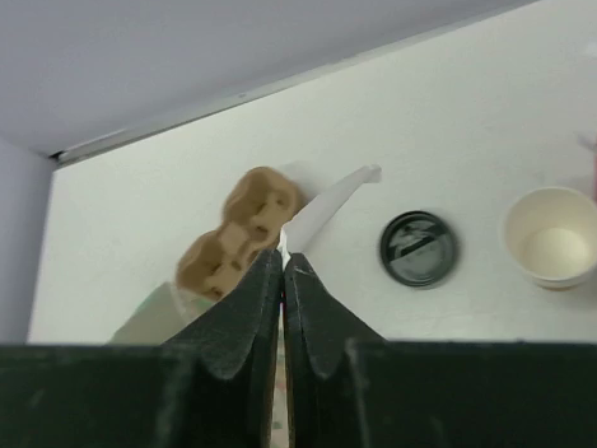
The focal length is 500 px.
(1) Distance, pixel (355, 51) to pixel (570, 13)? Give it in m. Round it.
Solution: 0.29 meters
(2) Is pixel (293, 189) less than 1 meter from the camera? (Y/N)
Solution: Y
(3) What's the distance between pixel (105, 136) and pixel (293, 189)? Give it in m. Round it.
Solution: 0.52 meters
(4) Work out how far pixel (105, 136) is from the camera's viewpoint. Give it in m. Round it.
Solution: 0.98 meters
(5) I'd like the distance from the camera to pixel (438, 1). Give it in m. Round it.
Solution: 0.68 meters
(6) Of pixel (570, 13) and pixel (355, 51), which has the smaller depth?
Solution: Pixel (570, 13)
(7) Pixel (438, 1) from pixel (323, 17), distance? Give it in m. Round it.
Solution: 0.16 meters
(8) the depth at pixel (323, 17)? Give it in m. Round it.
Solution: 0.70 meters
